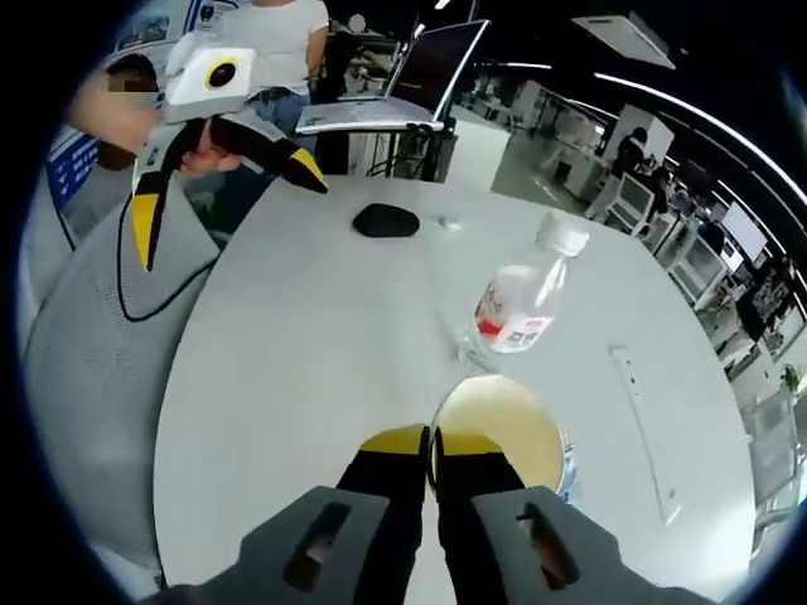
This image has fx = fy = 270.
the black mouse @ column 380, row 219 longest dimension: 3.8 in
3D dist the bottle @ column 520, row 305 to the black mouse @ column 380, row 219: 10.5 in
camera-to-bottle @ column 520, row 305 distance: 6.9 in
